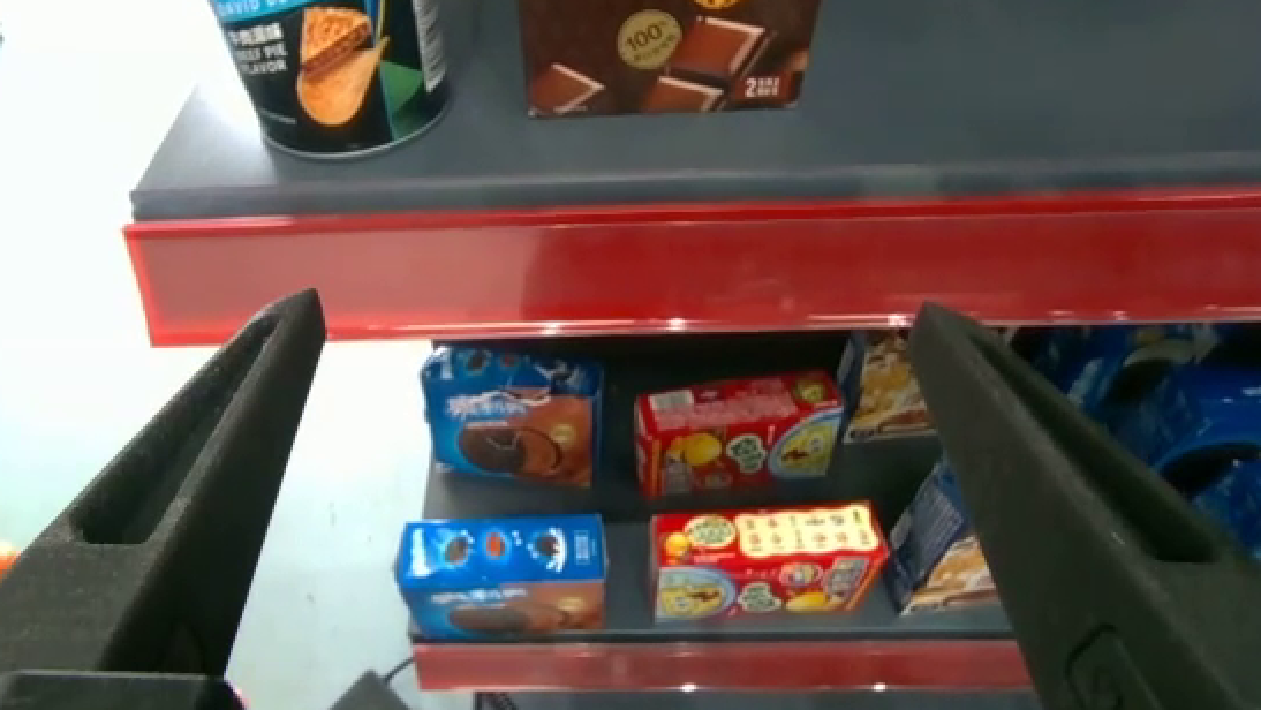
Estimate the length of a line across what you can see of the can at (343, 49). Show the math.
Actual size: about 6.3 cm
Edges: (229, 49), (441, 49)
Size in pixels = 441 - 229 = 212 px
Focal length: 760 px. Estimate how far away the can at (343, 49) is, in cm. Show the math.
Distance from the camera = focal length * actual size / size in pixels = 760 * 6.3 / 212 = 22.6 cm
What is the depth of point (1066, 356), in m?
0.604
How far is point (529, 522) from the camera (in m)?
0.501
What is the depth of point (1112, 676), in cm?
8.0
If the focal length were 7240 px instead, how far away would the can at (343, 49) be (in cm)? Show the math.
Distance from the camera = focal length * actual size / size in pixels = 7240 * 6.3 / 212 = 215.2 cm
